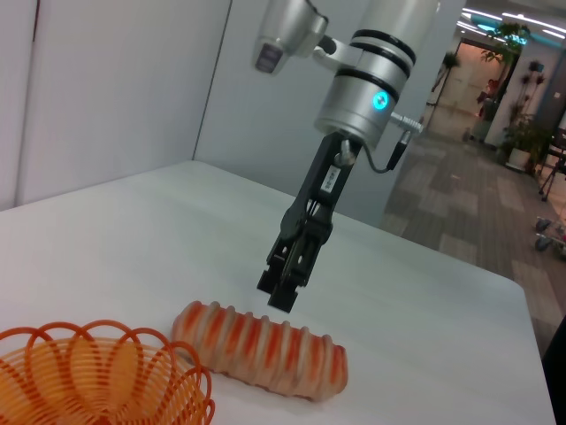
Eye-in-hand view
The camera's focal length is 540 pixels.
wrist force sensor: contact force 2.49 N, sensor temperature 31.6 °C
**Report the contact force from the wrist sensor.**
The contact force is 2.49 N.

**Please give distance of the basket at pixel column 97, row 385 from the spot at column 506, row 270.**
283.5 cm

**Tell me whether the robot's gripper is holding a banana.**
No, it isn't.

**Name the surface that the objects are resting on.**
A white tabletop.

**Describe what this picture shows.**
A robot arm with a black gripper reaches down over a ridged, reddish sausage-like object on a white table, with an orange woven basket nearby and an office-like space in the background.

